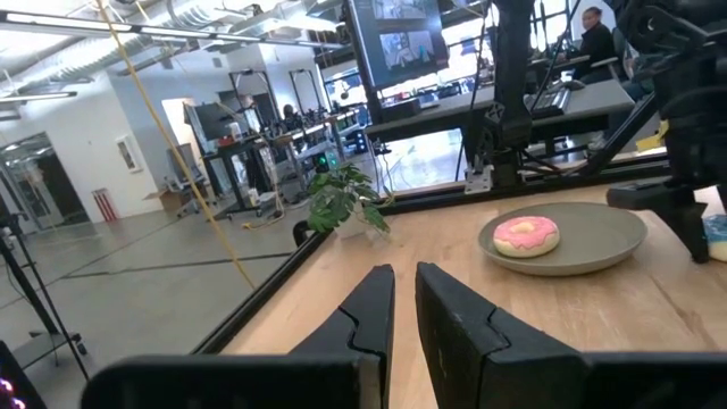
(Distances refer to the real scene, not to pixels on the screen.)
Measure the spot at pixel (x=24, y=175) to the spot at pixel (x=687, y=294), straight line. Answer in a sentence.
Taking depth into account, the spot at pixel (x=24, y=175) and the spot at pixel (x=687, y=294) are 6536mm apart.
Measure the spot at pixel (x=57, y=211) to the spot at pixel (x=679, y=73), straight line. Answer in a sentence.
Taking depth into account, the spot at pixel (x=57, y=211) and the spot at pixel (x=679, y=73) are 6533mm apart.
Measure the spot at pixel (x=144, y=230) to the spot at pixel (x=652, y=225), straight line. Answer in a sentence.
Taking depth into account, the spot at pixel (x=144, y=230) and the spot at pixel (x=652, y=225) are 5189mm apart.
